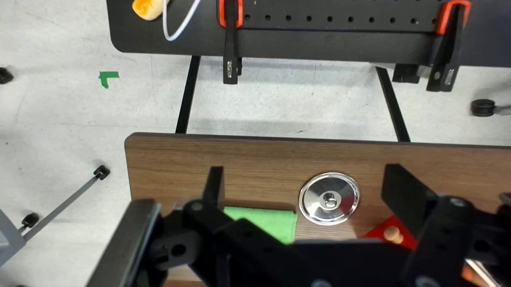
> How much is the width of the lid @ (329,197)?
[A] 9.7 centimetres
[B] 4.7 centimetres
A
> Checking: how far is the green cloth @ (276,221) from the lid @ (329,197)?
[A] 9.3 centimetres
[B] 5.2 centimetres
A
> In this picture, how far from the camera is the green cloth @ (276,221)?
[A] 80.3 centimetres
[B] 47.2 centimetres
B
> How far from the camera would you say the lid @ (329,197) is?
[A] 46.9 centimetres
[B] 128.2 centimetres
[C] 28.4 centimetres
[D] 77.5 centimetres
A
